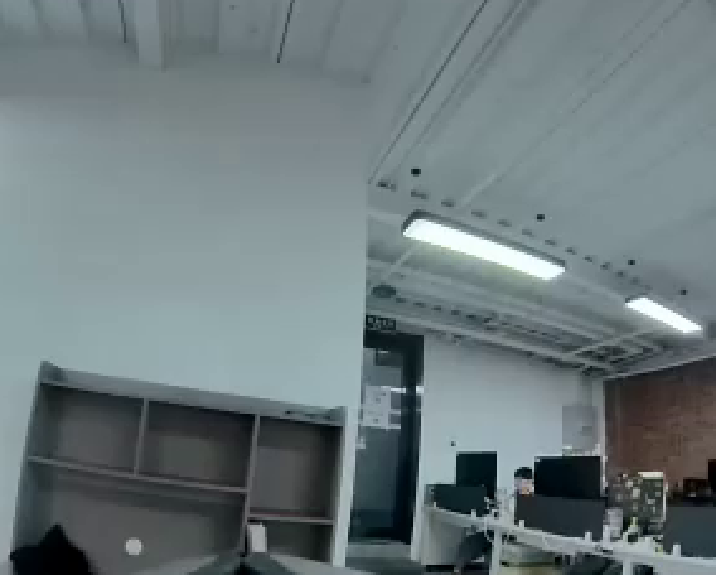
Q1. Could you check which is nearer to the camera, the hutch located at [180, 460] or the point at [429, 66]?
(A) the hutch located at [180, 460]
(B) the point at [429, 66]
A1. (A)

